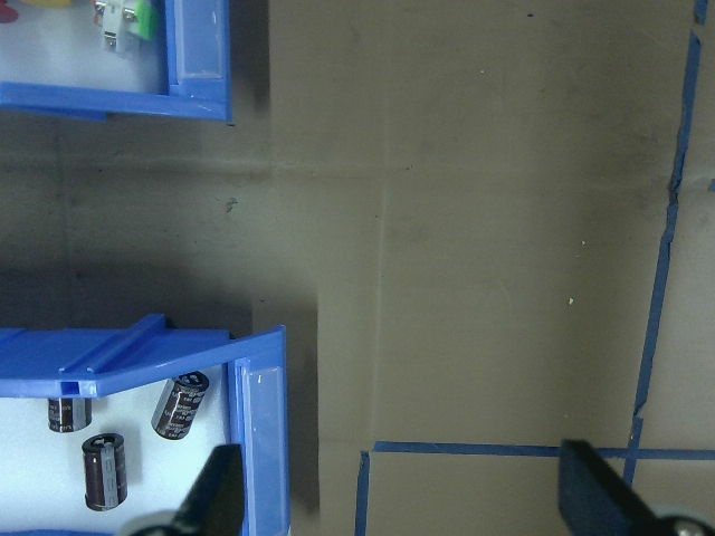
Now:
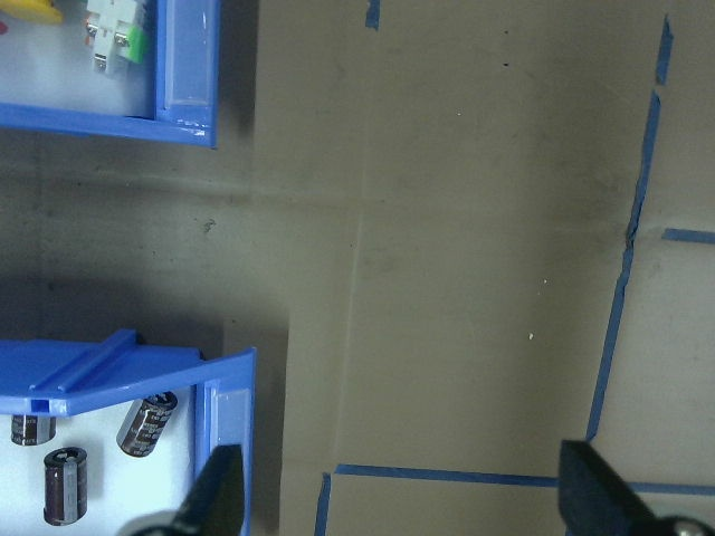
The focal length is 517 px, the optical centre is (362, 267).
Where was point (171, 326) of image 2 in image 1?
[199, 309]
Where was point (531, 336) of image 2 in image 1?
[571, 301]
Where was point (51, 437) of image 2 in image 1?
[88, 423]
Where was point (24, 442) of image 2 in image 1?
[61, 429]
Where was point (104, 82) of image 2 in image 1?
[116, 61]
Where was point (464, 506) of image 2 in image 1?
[507, 481]
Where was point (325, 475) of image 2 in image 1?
[363, 453]
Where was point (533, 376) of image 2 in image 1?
[574, 344]
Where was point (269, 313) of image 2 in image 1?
[297, 290]
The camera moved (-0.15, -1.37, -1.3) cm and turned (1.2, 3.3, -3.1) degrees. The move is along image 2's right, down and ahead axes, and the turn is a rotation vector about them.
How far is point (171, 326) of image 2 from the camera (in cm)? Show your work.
Match in image 1: (199, 309)
Lens distortion: small
With the camera's turn undone = (199, 309) rotated by (-1.2, -3.3, 3.1) degrees = (163, 311)
Parallax in y = 311 - 326 = -15 px
Pixels from centre = 311 - 267 = 44 px
Depth = (focal length × move down - pixels from centre × move ahead) / parallax = (517 × (-1.37) - 44 × (-1.3)) / (-15) = (-708.29 - (-57.2)) / (-15) = -651.09 / (-15) = 43.4 cm
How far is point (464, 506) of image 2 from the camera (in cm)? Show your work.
Match in image 1: (507, 481)
Lens distortion: small
With the camera's turn undone = (507, 481) rotated by (-1.2, -3.3, 3.1) degrees = (465, 497)
Parallax in y = 497 - 506 = -9 px, too small to triangulate
Depth by eye ≈ 48.3 cm
